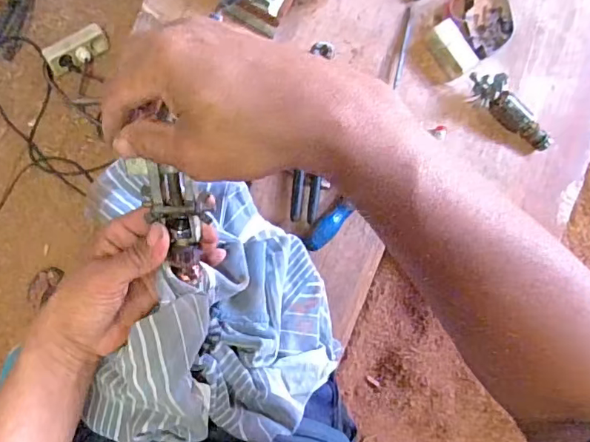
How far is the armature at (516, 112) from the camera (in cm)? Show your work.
Endpoints: (481, 74), (535, 151)
True size ≈ 12.2 cm
Size in pixels = √((535 - 481)² + (151 - 74)²) = 94 px
Focal length ≈ 510 px
Distance = focal length · true size / size in pixels = 510 · 12.2 / 94 = 66.2 cm
